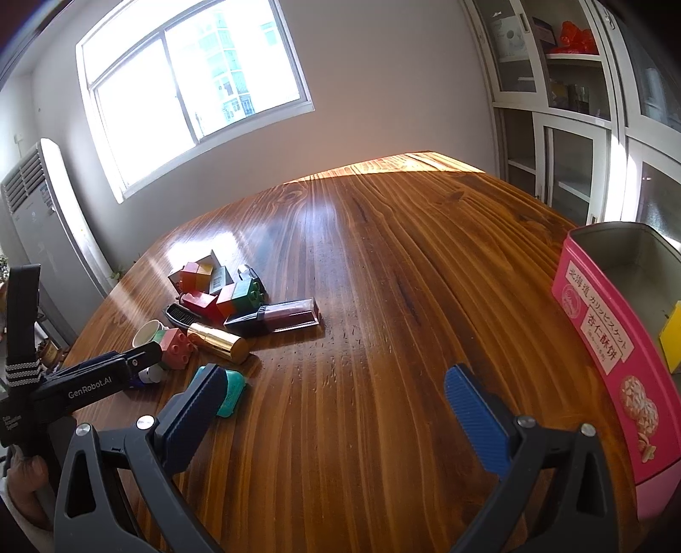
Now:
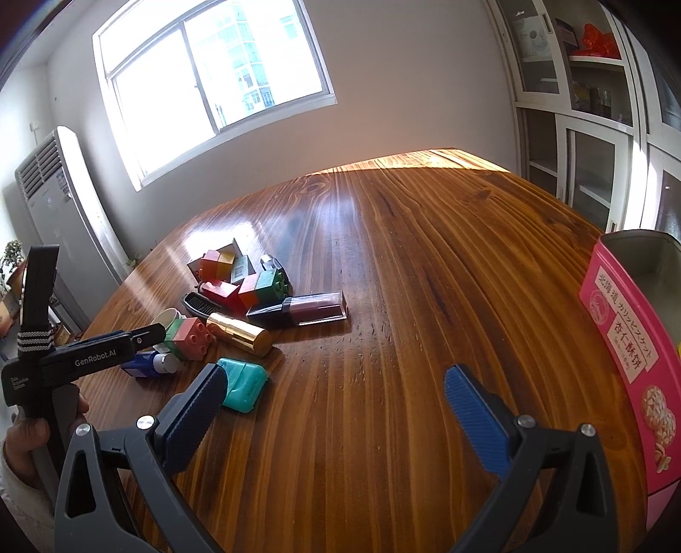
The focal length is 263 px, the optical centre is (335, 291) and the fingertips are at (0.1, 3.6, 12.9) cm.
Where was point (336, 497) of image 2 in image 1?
[313, 494]
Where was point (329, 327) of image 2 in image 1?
[303, 333]
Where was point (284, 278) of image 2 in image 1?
[259, 287]
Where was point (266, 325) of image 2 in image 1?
[242, 333]
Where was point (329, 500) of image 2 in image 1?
[307, 497]
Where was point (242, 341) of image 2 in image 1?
[220, 350]
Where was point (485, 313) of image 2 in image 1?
[455, 313]
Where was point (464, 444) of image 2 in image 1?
[435, 441]
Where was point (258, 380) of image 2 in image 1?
[237, 386]
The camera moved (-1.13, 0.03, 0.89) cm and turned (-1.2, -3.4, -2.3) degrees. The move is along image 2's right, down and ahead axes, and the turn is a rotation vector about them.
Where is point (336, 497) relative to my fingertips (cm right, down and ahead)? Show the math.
In image 1: (313, 494)
Lens distortion: too large to triangulate
Estimated depth ≈ 11.4 cm
Right of the camera ≈ 0.1 cm
Down from the camera ≈ 11.6 cm
From the fingertips = (right, down, depth) − fingertips = (0.1, 11.6, 11.4) − (0.1, 3.6, 12.9) = (0.0, 8.0, -1.5) cm
If I closed now, would that point be between the fingertips? no
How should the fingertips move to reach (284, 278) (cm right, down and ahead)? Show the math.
In image 1: (259, 287)
Lens distortion: small
With the camera's turn undone = (259, 287) rotated by (1.2, 3.4, 2.3) degrees = (276, 279)
Shift in x = 276 − 284 = -8 px, too small to triangulate
Estimated depth ≈ 27.1 cm
Right of the camera = (x − centre x) × depth ÷ focal length = (284 − 335) × 27.1 ÷ 263 = -5.3 cm
Down from the camera = (y − centre y) × depth ÷ focal length = (278 − 291) × 27.1 ÷ 263 = -1.3 cm
From the fingertips = (right, down, depth) − fingertips = (-5.3, -1.3, 27.1) − (0.1, 3.6, 12.9) = (-5.4, -4.9, 14.2) cm
If I closed now, would that point be between the fingertips? no
